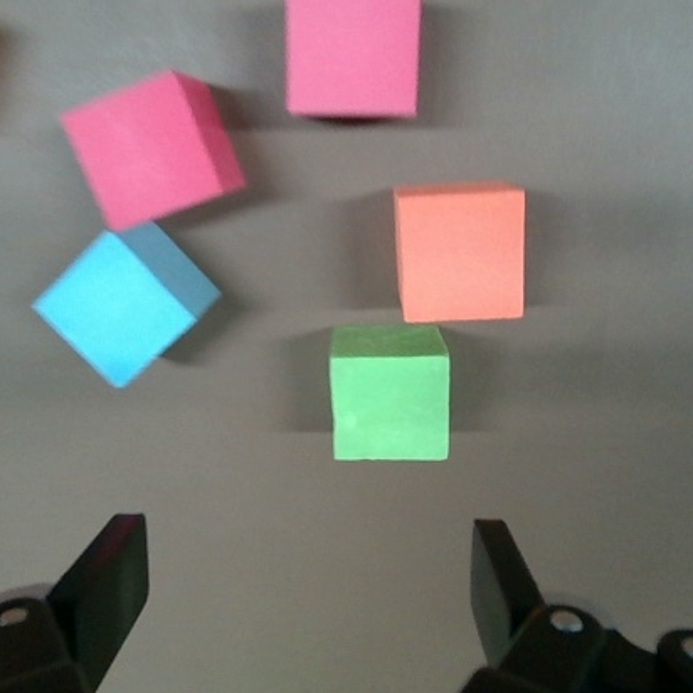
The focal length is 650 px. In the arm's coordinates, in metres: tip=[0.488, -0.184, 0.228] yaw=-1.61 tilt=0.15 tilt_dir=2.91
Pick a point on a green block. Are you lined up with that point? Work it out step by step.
Green block: at (387, 369)
Going straight down, the gripper lands at: (339, 356)
Offset right in the image ≈ 0.024 m
Offset up in the image ≈ -0.007 m
Image right, in the arm's axes = (cos(yaw), sin(yaw)) = (cos(-1.61), sin(-1.61)) = (-0.039, -0.999)
Image up, in the arm's axes = (-sin(yaw), cos(yaw)) = (0.999, -0.039)
Move = offset right × image right + offset up × image up = 0.024 × (-0.039, -0.999) + (-0.007) × (0.999, -0.039) = (-0.008, -0.024) m
New position = tip + move = (0.488, -0.184) + (-0.008, -0.024) = (0.480, -0.208) m
Distance to move = √((-0.008)² + (-0.024)²) = 0.025 m
Lined up (within 0.02 m)? 0.025 ≥ 0.02, so no
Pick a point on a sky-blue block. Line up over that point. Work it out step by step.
Sky-blue block: at (133, 293)
Going straight down, the gripper lands at: (339, 356)
Offset right in the image ≈ -0.103 m
Offset up in the image ≈ 0.034 m
Image right, in the arm's axes = (cos(yaw), sin(yaw)) = (cos(-1.61), sin(-1.61)) = (-0.039, -0.999)
Image up, in the arm's axes = (-sin(yaw), cos(yaw)) = (0.999, -0.039)
Move = offset right × image right + offset up × image up = -0.103 × (-0.039, -0.999) + 0.034 × (0.999, -0.039) = (0.038, 0.102) m
New position = tip + move = (0.488, -0.184) + (0.038, 0.102) = (0.526, -0.082) m
Distance to move = √(0.038² + 0.102²) = 0.109 m
Already lined up (within 0.02 m)? 0.109 ≥ 0.02, so no
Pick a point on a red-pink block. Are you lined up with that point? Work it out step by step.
Red-pink block: at (152, 145)
Going straight down, the gripper lands at: (339, 356)
Offset right in the image ≈ -0.086 m
Offset up in the image ≈ 0.106 m
Image right, in the arm's axes = (cos(yaw), sin(yaw)) = (cos(-1.61), sin(-1.61)) = (-0.039, -0.999)
Image up, in the arm's axes = (-sin(yaw), cos(yaw)) = (0.999, -0.039)
Move = offset right × image right + offset up × image up = -0.086 × (-0.039, -0.999) + 0.106 × (0.999, -0.039) = (0.109, 0.082) m
New position = tip + move = (0.488, -0.184) + (0.109, 0.082) = (0.597, -0.102) m
Distance to move = √(0.109² + 0.082²) = 0.136 m
Lined up (within 0.02 m)? 0.136 ≥ 0.02, so no
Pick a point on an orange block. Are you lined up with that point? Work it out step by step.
Orange block: at (458, 229)
Going straight down, the gripper lands at: (339, 356)
Offset right in the image ≈ 0.059 m
Offset up in the image ≈ 0.064 m
Image right, in the arm's axes = (cos(yaw), sin(yaw)) = (cos(-1.61), sin(-1.61)) = (-0.039, -0.999)
Image up, in the arm's axes = (-sin(yaw), cos(yaw)) = (0.999, -0.039)
Move = offset right × image right + offset up × image up = 0.059 × (-0.039, -0.999) + 0.064 × (0.999, -0.039) = (0.062, -0.061) m
New position = tip + move = (0.488, -0.184) + (0.062, -0.061) = (0.550, -0.245) m
Distance to move = √(0.062² + (-0.061)²) = 0.087 m
Lined up (within 0.02 m)? 0.087 ≥ 0.02, so no
